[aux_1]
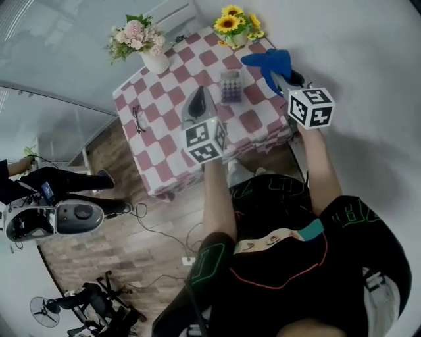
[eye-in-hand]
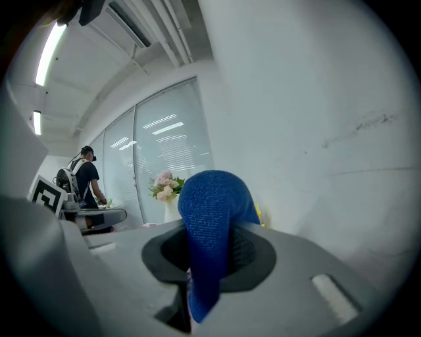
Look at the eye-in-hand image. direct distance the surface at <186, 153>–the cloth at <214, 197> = 101 cm
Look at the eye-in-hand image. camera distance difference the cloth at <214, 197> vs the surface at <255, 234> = 2 cm
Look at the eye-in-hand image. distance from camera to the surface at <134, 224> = 114 cm
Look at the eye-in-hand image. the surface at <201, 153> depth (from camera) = 101 cm
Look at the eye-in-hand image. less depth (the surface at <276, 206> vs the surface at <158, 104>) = the surface at <276, 206>
